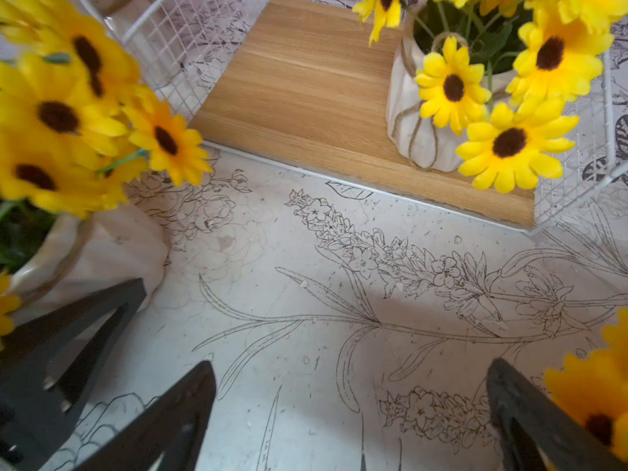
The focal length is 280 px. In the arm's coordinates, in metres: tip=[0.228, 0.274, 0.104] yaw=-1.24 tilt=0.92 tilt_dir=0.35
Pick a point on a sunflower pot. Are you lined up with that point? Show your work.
Sunflower pot: pixel (428, 144)
Going straight down, the gripper lands at: (355, 372)
Gap right in the picture ≈ 0.053 m
Gap up in the picture ≈ 0.137 m
Picture right, in the arm's axes = (cos(yaw), sin(yaw)) = (cos(-1.24), sin(-1.24)) = (0.325, -0.946)
Picture up, in the arm's axes = (-sin(yaw), cos(yaw)) = (0.946, 0.325)
Move = gap right · picture right + gap up · picture up = 0.053 · (0.325, -0.946) + 0.137 · (0.946, 0.325) = (0.147, -0.006) m
New position = tip + move = (0.228, 0.274) + (0.147, -0.006) = (0.375, 0.268) m
Length of the move = √(0.147² + (-0.006)²) = 0.147 m
Lined up (within 0.02 m)? 0.147 ≥ 0.02, so no
